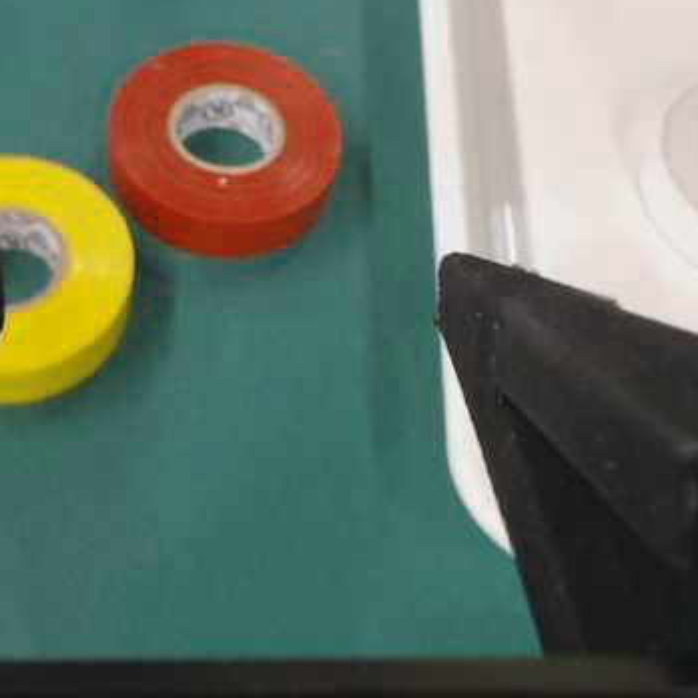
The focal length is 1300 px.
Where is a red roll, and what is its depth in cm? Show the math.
Location: (207, 207)
Opposite edges: (111, 149), (339, 149)
Size in the image = 339 - 111 = 228 px
Real size ≈ 7.0 cm
Distance from the camera = focal length × real size / size in the image = 1300 × 7.0 / 228 = 39.9 cm
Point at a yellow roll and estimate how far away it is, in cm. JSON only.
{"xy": [29, 205], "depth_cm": 37.3}
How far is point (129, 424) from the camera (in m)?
0.356
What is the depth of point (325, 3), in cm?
45.8
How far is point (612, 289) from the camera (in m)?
0.400
